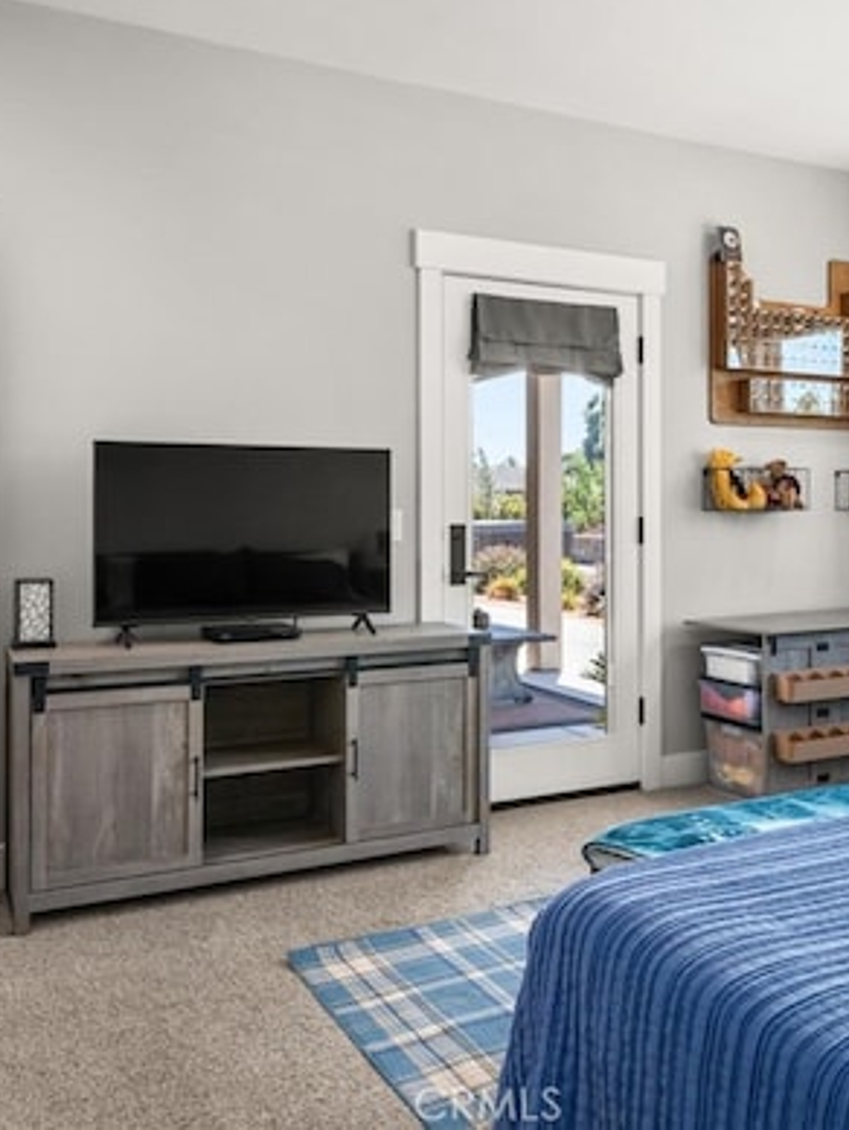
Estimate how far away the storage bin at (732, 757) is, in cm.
421.1
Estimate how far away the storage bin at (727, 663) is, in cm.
419.5
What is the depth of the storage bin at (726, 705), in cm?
421.1
